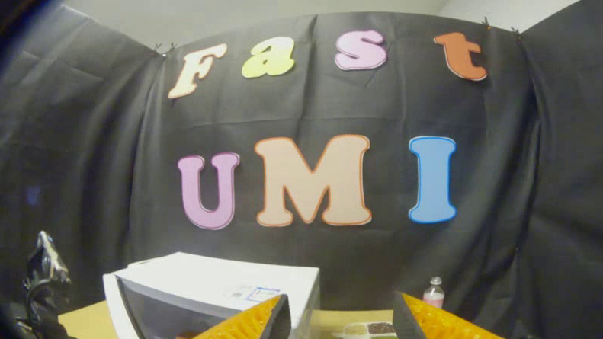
Under 600 mm from the camera, pixel [401, 138]? Write 1 for yes and 0 for no. 0
Under 1000 mm from the camera, pixel [345, 249]? Write 1 for yes and 0 for no. 1
Under 700 mm from the camera, pixel [216, 313]? Write 1 for yes and 0 for no. 1
Under 300 mm from the camera, pixel [345, 298]? Write 1 for yes and 0 for no. 0
